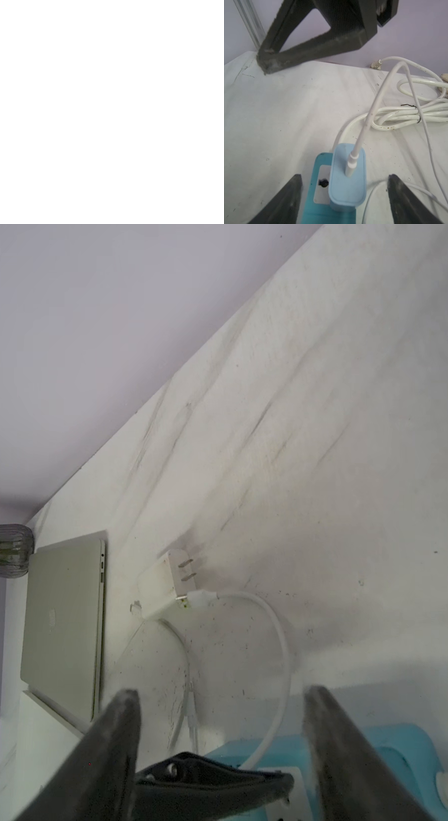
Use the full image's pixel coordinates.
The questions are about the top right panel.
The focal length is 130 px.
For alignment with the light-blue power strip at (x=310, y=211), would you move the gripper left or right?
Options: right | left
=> left
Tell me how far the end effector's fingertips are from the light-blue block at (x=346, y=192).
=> 7 millimeters
